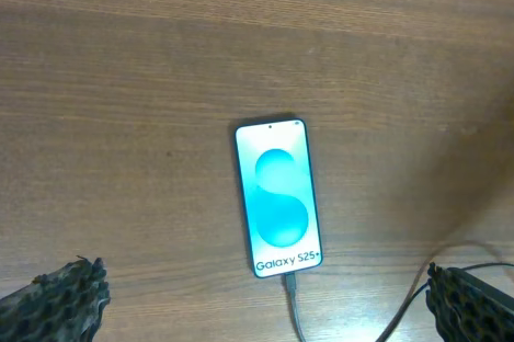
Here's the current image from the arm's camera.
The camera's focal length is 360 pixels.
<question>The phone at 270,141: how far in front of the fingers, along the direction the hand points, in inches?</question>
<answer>10.3 inches.</answer>
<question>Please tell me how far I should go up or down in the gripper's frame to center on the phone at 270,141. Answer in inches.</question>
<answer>Down: 2.9 inches.</answer>
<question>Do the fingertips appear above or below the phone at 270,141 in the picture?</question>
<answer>Below.</answer>
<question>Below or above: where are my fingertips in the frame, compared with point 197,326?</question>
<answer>Above.</answer>
